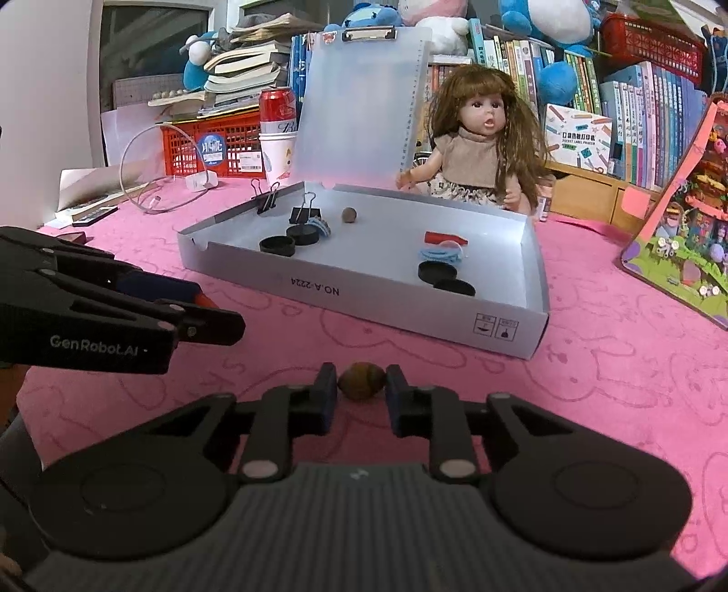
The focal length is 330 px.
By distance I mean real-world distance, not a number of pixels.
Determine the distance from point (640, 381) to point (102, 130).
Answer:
100.3 cm
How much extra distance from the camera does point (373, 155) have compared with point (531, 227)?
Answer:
19.0 cm
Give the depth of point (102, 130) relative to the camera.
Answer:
56.7 cm
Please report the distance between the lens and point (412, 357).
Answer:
20.0 cm
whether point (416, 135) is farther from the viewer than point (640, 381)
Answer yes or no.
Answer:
yes
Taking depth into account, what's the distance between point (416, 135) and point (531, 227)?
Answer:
25.1 cm
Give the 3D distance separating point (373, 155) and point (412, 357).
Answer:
40.6 cm
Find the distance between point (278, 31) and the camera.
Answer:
52.0 cm
